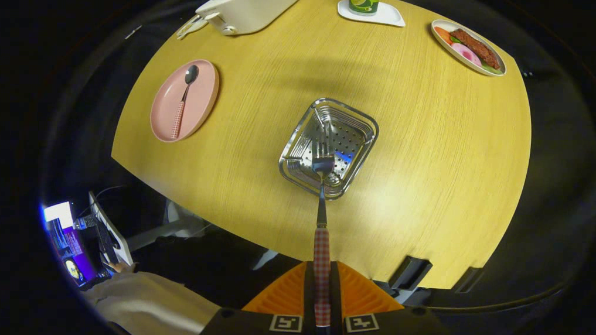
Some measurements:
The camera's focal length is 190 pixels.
ok so the desk at <413, 164> and the pink plate at <202, 100>, which one is further away from the camera in this shot Answer: The pink plate
What depth would a depth sensor at the camera report for point <212, 71>? Answer: 0.310 meters
What distance separates point <223, 108> from the camera? Answer: 0.328 meters
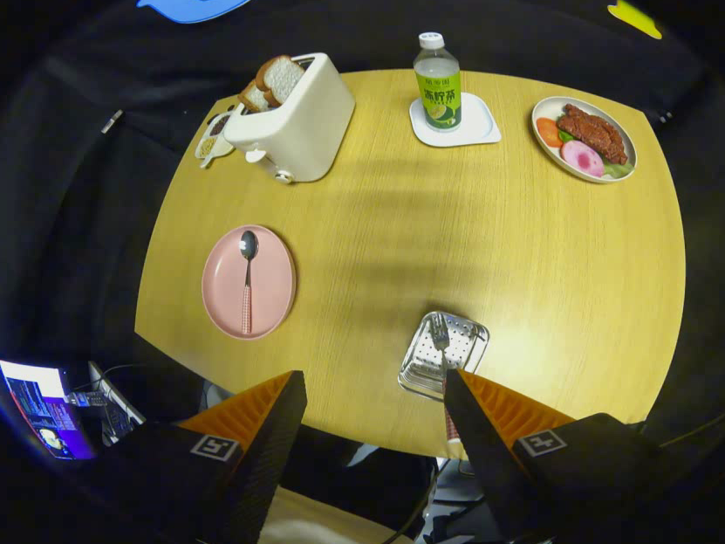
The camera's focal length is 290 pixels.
ok so the pink plate at <222, 313> and the white toaster at <296, 120>, which one is further away from the camera in this shot Answer: The pink plate
What depth would a depth sensor at the camera report for the small dish at <213, 138>? Answer: 0.587 meters
What distance separates the green-labelled bottle at <438, 81> from the camera? Answer: 0.281 meters
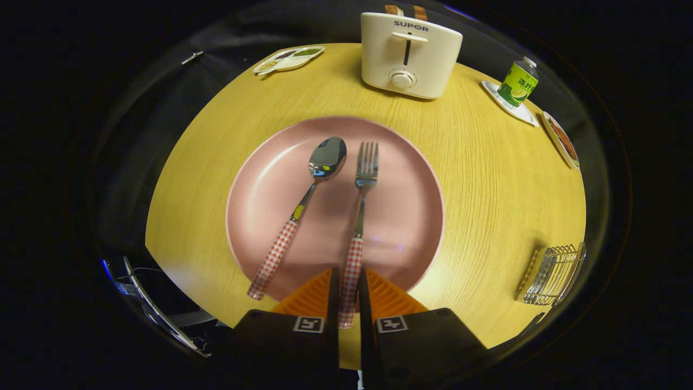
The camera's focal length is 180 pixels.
What depth would a depth sensor at the camera report for the fork at <361, 200>? Answer: 0.164 meters
What distance separates the pink plate at <270, 189> from the camera? Answer: 0.170 meters
